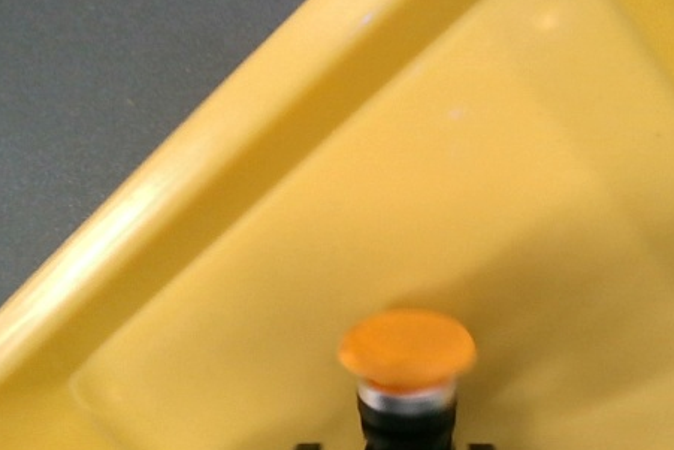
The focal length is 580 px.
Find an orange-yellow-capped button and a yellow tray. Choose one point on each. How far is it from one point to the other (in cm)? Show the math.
Orange-yellow-capped button: at (404, 352), depth ≈ 16.2 cm
Yellow tray: at (583, 136), depth ≈ 16.5 cm
Gap across the image ≈ 8.0 cm
Depth gap = 16.5 - 16.2 = 0.3 cm
Distance = √(gap across the image² + depth gap²) = √(8.0² + 0.3²) = 8.0 cm
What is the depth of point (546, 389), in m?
0.190
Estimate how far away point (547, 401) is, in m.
0.191
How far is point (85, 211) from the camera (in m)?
0.184
